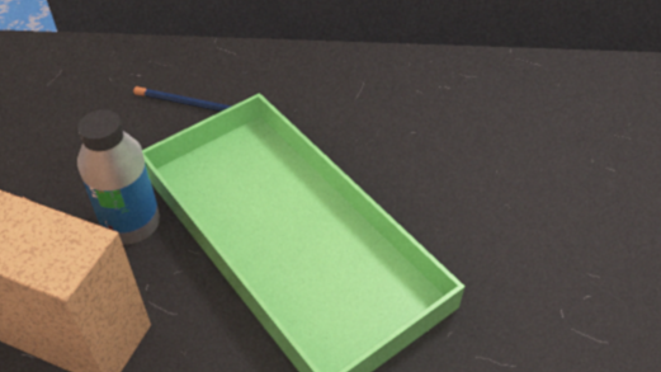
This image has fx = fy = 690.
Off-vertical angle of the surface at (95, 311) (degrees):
0 degrees
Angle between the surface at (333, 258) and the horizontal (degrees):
0 degrees
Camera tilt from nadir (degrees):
41 degrees
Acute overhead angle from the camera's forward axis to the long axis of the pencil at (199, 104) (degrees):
75 degrees
